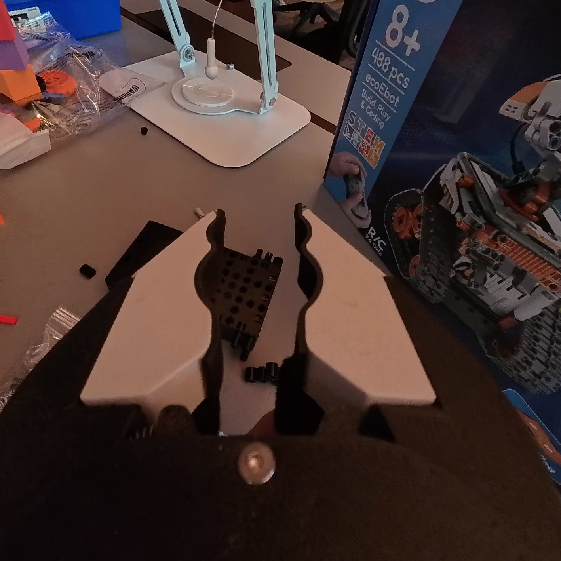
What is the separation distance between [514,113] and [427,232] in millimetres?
88

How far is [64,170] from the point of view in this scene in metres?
0.264

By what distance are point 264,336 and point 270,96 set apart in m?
0.270

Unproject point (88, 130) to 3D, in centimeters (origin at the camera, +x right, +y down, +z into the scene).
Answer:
(-18.8, -14.8, 28.3)

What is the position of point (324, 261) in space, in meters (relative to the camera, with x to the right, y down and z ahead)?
(0.013, -0.007, 0.100)

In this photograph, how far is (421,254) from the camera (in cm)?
23.8

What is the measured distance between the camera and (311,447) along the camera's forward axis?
56 mm

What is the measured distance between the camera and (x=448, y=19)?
0.155 meters

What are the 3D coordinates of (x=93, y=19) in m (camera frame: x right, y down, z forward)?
(-0.254, -0.355, 0.373)

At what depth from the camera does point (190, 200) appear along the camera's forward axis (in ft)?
0.909

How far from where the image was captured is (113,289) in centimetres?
8.6

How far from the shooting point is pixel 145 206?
0.865 feet

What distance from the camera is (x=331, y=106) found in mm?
411

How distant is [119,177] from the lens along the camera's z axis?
274 millimetres
